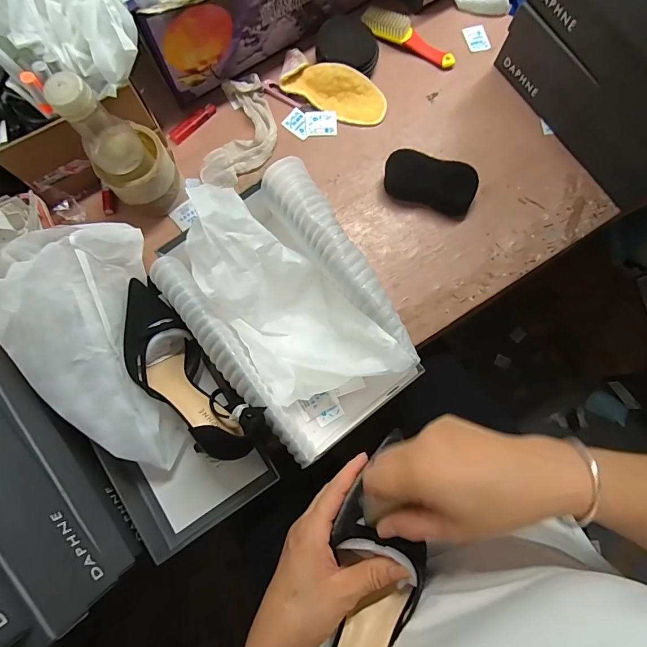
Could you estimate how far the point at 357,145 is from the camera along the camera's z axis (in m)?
0.571

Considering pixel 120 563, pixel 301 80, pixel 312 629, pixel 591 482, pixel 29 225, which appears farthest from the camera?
pixel 301 80

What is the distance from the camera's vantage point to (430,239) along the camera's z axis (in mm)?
542

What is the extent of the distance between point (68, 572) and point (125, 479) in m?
0.134

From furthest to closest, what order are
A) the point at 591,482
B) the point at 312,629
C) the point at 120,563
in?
the point at 120,563 > the point at 312,629 > the point at 591,482

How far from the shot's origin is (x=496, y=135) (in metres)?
0.574

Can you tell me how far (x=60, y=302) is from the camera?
41.9 centimetres

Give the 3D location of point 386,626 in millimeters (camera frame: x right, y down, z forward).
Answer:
(49, 234, 296)

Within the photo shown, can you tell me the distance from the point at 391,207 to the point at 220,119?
0.948 feet

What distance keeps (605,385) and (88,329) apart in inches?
53.13

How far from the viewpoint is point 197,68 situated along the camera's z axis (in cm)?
53.6

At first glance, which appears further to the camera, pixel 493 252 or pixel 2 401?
pixel 493 252

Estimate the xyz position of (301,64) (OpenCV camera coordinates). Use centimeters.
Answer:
(-3.3, -38.4, 56.8)

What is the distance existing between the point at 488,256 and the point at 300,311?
0.277 m

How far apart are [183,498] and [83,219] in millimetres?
404

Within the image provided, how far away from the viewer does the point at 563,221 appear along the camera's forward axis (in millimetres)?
545

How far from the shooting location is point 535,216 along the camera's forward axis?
54.7 centimetres

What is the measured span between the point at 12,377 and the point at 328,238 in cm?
37.6

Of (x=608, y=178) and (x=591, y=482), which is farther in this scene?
(x=608, y=178)

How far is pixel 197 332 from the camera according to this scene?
42.6cm

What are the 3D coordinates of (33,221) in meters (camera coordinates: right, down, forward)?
(-0.378, -0.133, 0.499)

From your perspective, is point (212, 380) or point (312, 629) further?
point (212, 380)

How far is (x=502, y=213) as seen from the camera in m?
0.553
